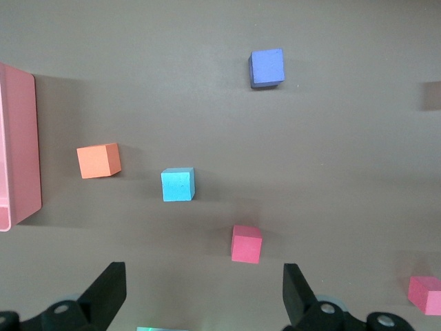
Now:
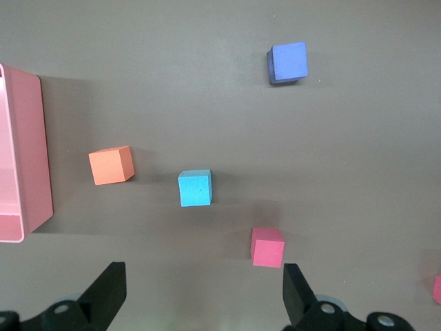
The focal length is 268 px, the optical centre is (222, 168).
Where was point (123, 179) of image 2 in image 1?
[109, 174]
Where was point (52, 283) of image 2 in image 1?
[38, 275]
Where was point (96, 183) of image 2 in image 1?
[83, 176]
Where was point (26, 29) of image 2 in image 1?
[23, 31]
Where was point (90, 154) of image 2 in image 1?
[78, 149]
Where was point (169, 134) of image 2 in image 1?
[155, 133]
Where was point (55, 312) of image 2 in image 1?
on the gripper
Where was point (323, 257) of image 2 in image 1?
[301, 256]
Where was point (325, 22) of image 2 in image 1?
[303, 31]
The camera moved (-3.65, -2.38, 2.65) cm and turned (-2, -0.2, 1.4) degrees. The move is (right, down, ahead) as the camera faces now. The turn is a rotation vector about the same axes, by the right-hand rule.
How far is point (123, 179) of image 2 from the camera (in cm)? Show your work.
Match in image 1: (109, 174)
Lens distortion: small
Corrected for the turn = (109, 174) rotated by (2, 0.2, -1.4) degrees = (110, 167)
Disparity in x = 110 - 123 = -13 px
Pixels from centre = 110 - 222 = -112 px
Depth = (focal length * move right - pixels from centre * move ahead) / disparity = (268 * (-3.65) - (-112) * 2.65) / (-13) = (-978.2 - (-296.8)) / (-13) = -681.4 / (-13) = 52.4 cm
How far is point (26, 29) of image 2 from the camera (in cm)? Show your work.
Match in image 1: (23, 31)
Lens distortion: small
Corrected for the turn = (23, 31) rotated by (2, 0.2, -1.4) degrees = (17, 24)
Disparity in x = 17 - 26 = -9 px, too small to triangulate
Estimated depth ≈ 51.4 cm
